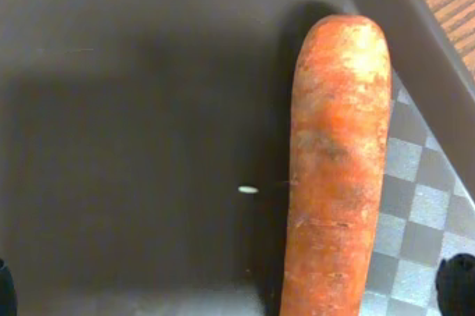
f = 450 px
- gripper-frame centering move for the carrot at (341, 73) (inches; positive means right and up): (1.3, 1.2)
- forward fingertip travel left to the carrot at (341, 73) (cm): 4.7
